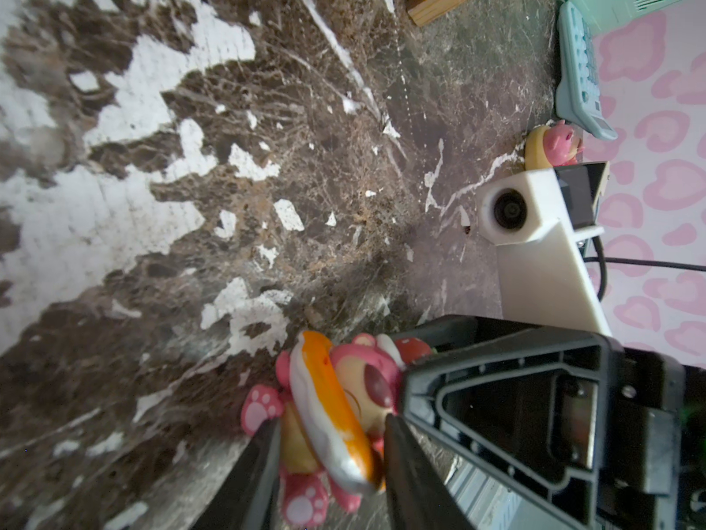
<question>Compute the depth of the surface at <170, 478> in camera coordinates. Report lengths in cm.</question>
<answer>9.3 centimetres</answer>
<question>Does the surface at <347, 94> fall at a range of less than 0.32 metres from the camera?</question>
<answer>Yes</answer>
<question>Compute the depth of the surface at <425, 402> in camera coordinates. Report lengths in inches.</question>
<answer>4.2 inches</answer>
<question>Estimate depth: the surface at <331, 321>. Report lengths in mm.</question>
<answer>138 millimetres</answer>
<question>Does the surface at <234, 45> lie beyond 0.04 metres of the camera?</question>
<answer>Yes</answer>
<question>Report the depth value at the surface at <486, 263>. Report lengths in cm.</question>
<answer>25.7 centimetres</answer>
